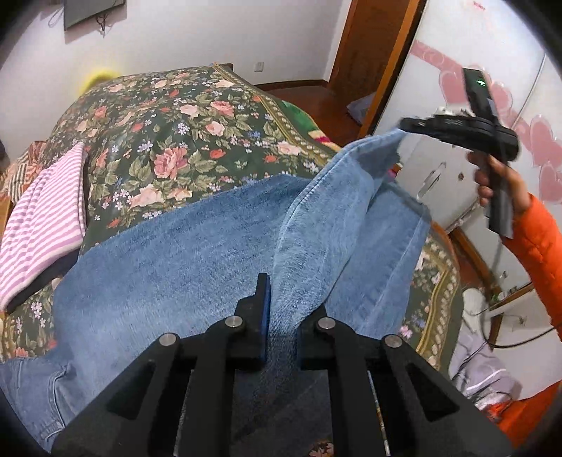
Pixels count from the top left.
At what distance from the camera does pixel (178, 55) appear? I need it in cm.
100.2
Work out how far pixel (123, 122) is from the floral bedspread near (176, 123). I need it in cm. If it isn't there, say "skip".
17.2
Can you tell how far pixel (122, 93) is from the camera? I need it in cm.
40.8
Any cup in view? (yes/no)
No
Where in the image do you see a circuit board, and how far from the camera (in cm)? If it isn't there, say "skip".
skip
